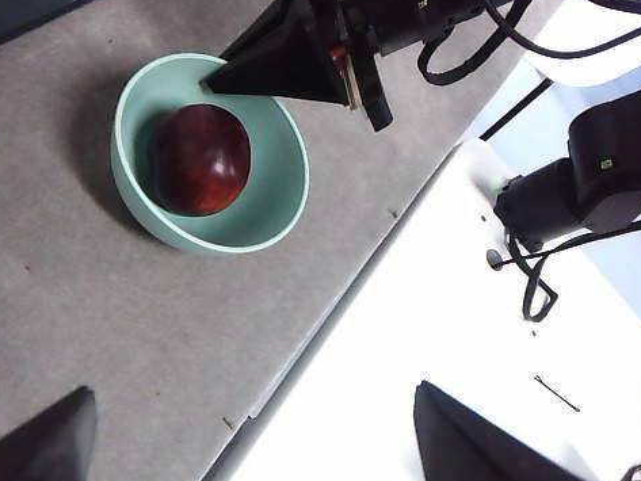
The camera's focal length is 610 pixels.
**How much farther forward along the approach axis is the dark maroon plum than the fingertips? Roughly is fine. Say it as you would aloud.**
Nine inches.

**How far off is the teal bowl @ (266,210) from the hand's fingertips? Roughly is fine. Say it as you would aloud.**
Ten inches.

